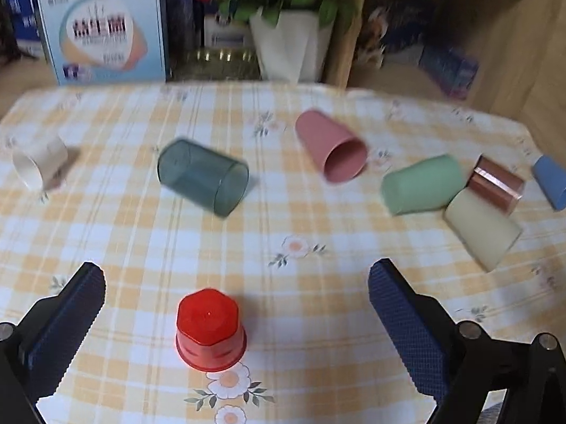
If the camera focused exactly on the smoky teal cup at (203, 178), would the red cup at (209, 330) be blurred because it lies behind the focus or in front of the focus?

in front of the focus

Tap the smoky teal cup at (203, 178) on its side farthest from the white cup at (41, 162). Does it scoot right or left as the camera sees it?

left

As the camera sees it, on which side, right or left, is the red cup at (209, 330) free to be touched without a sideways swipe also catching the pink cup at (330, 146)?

left

